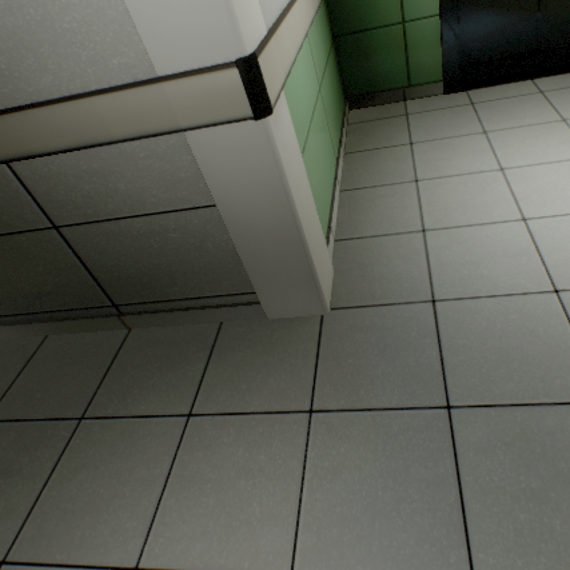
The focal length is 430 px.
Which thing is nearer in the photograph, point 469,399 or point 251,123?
point 251,123

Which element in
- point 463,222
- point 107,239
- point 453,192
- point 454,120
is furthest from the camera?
point 454,120

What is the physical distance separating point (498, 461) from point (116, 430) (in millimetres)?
1438

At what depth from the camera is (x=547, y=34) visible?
2.95 meters

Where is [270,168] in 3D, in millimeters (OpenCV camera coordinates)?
(-47, -411, 1470)

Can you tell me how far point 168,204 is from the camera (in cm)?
169

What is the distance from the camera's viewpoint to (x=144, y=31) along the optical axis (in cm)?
121

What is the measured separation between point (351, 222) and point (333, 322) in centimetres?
73

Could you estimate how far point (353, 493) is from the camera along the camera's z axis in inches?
55.9

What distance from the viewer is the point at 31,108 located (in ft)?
4.72

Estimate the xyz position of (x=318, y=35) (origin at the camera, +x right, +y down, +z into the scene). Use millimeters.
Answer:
(214, -1585, 2540)

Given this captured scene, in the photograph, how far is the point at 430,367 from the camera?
64.4 inches

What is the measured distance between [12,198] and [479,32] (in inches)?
131

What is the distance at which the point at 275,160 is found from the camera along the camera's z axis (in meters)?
1.44

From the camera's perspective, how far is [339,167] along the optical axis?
274cm

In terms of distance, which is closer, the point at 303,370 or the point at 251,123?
the point at 251,123

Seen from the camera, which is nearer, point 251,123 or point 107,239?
point 251,123

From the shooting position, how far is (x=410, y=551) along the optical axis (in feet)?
4.15

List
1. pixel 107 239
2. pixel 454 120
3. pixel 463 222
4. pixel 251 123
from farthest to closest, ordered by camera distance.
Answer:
pixel 454 120 → pixel 463 222 → pixel 107 239 → pixel 251 123

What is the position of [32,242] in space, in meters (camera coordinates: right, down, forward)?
(-1.09, -0.20, 1.97)

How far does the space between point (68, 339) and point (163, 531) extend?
122 cm

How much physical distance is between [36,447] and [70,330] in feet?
2.07

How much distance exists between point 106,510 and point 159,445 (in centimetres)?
25
